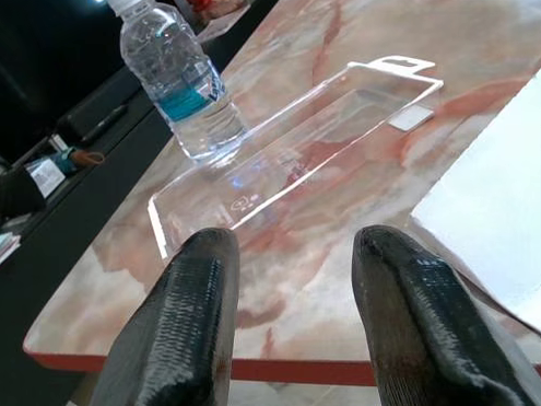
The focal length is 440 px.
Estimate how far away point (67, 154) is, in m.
1.048
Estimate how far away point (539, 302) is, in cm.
14.1
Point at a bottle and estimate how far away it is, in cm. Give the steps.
Location: (159, 46)
Endpoints: (143, 86), (200, 48)
Span in the image = sqrt((200 - 143)**2 + (86 - 48)**2) = 69 px
Physical span ~ 4.9 cm
Depth = focal length * physical span / span in the image = 440 * 4.9 / 69 = 31.2 cm
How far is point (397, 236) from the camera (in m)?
0.086
